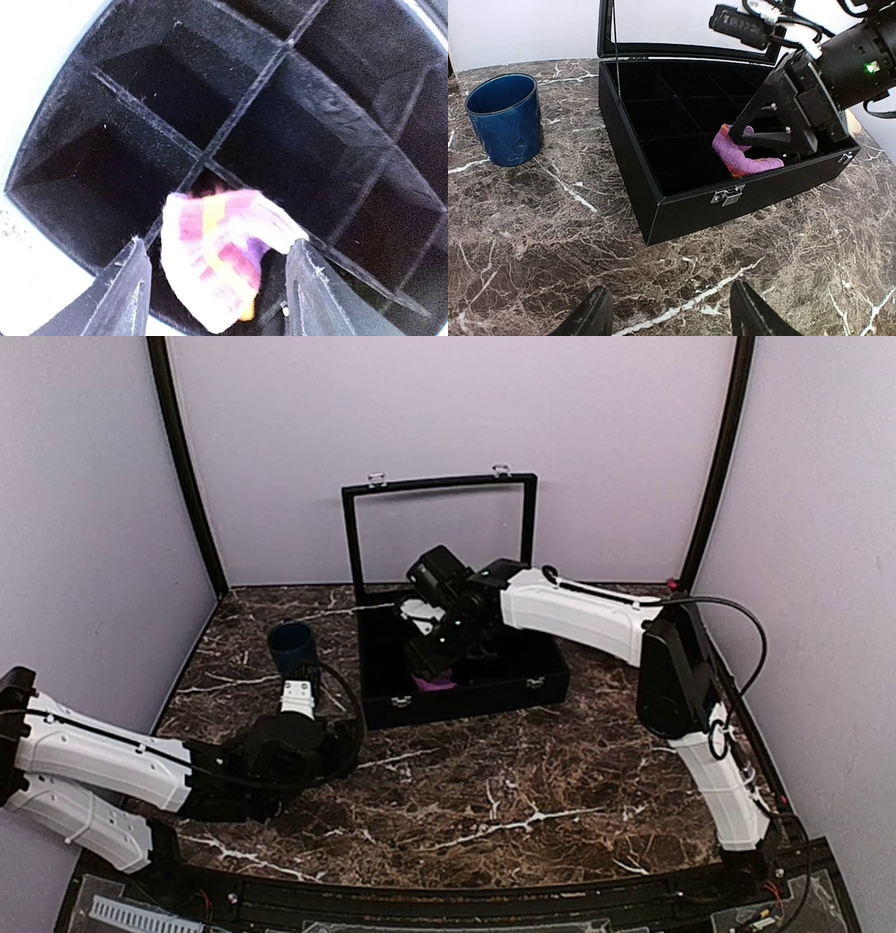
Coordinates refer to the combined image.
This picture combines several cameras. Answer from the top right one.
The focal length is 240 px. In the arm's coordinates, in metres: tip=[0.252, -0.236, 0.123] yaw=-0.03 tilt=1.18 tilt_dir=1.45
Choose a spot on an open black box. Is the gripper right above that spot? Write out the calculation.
Open black box: at (628, 144)
Spot straight below the gripper: (643, 323)
Gap right in the image ≈ -0.028 m
Gap up in the image ≈ 0.140 m
Image right, in the arm's axes = (cos(yaw), sin(yaw)) = (cos(-0.03), sin(-0.03)) = (1.000, -0.030)
Image up, in the arm's axes = (-sin(yaw), cos(yaw)) = (0.030, 1.000)
Move = gap right × image right + gap up × image up = -0.028 × (1.000, -0.030) + 0.140 × (0.030, 1.000) = (-0.024, 0.141) m
New position = tip + move = (0.252, -0.236) + (-0.024, 0.141) = (0.228, -0.095) m
Distance to move = √((-0.024)² + 0.141²) = 0.143 m
Lined up (within 0.02 m)? 0.143 ≥ 0.02, so no
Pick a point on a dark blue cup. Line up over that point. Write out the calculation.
Dark blue cup: at (503, 118)
Spot straight below the gripper: (643, 323)
Gap right in the image ≈ -0.161 m
Gap up in the image ≈ 0.149 m
Image right, in the arm's axes = (cos(yaw), sin(yaw)) = (cos(-0.03), sin(-0.03)) = (1.000, -0.030)
Image up, in the arm's axes = (-sin(yaw), cos(yaw)) = (0.030, 1.000)
Move = gap right × image right + gap up × image up = -0.161 × (1.000, -0.030) + 0.149 × (0.030, 1.000) = (-0.157, 0.154) m
New position = tip + move = (0.252, -0.236) + (-0.157, 0.154) = (0.095, -0.082) m
Distance to move = √((-0.157)² + 0.154²) = 0.220 m
Lined up to begin with (within 0.02 m)? 0.220 ≥ 0.02, so no
